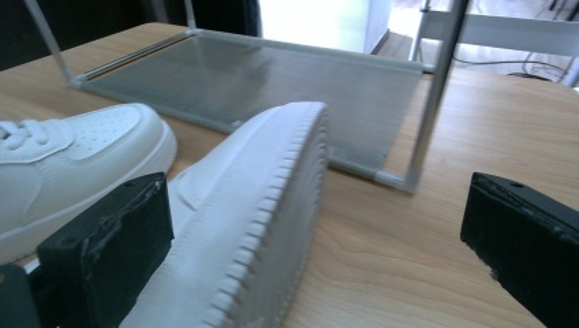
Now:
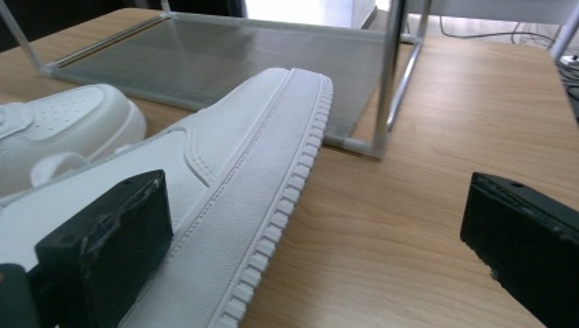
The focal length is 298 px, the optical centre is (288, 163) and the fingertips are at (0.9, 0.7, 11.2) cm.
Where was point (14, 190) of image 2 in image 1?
[54, 210]
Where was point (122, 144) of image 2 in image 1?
[154, 165]
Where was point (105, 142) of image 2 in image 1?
[139, 163]
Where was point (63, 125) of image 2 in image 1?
[101, 145]
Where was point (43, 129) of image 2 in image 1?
[82, 148]
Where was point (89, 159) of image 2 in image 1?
[122, 179]
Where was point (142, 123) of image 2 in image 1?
[174, 144]
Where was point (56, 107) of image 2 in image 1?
[95, 126]
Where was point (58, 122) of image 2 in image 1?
[96, 142]
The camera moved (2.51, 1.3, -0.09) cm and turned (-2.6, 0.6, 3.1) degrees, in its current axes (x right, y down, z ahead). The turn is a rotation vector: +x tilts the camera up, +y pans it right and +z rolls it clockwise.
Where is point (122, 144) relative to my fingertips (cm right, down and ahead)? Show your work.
Same point in image 1: (154, 165)
Lens distortion: small
Corrected for the turn = (154, 165) rotated by (2.6, -0.6, -3.1) degrees = (150, 159)
Shift in x = 150 − 122 = 28 px
Pixels from centre = 150 − 288 = -138 px
Depth = (focal length × move right − pixels from centre × move ahead) ÷ shift = (298 × 2.51 − (-138) × (-0.09)) ÷ 28 = (747.98 − 12.42) ÷ 28 = 735.56 ÷ 28 = 26.3 cm
Right of the camera ≈ -14.8 cm
Down from the camera ≈ -1.7 cm
Offset = (right, down, depth) − fingertips = (-14.8, -1.7, 26.3) − (0.9, 0.7, 11.2) = (-15.7, -2.4, 15.1) cm
Between the fingers? no
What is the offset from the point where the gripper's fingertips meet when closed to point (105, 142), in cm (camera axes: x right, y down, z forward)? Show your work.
Same point in image 1: (139, 163)
Lens distortion: small
Corrected for the turn = (139, 163) rotated by (2.6, -0.6, -3.1) degrees = (135, 158)
Shift in x = 135 − 105 = 30 px
Pixels from centre = 135 − 288 = -153 px
Depth = (focal length × move right − pixels from centre × move ahead) ÷ shift = (298 × 2.51 − (-153) × (-0.09)) ÷ 30 = (747.98 − 13.77) ÷ 30 = 734.21 ÷ 30 = 24.5 cm
Right of the camera ≈ -15.2 cm
Down from the camera ≈ -1.7 cm
Offset = (right, down, depth) − fingertips = (-15.2, -1.7, 24.5) − (0.9, 0.7, 11.2) = (-16.1, -2.4, 13.3) cm
Between the fingers? no
